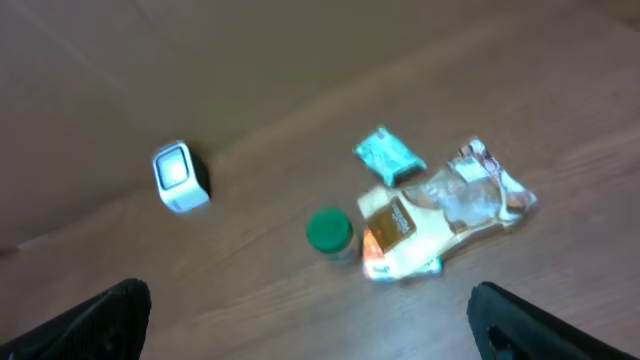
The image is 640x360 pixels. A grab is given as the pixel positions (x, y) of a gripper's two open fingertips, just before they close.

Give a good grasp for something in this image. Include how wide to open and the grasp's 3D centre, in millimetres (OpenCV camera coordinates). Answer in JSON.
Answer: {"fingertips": [[372, 179], [412, 149]], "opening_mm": 90, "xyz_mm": [134, -25, 575]}

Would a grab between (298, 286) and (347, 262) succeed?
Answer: No

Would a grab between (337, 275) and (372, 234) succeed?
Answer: No

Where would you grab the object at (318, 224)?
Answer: [[313, 255], [355, 217]]

